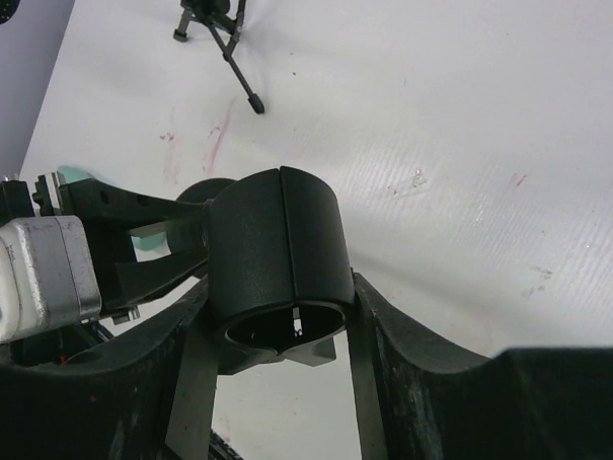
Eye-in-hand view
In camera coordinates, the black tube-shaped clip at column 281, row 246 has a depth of 0.098m.
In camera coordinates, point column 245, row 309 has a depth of 0.094m.
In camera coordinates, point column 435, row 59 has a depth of 0.366m.
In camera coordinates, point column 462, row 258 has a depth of 0.348m.
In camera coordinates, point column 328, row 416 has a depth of 0.397m.
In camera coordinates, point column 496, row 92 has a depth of 0.340m.
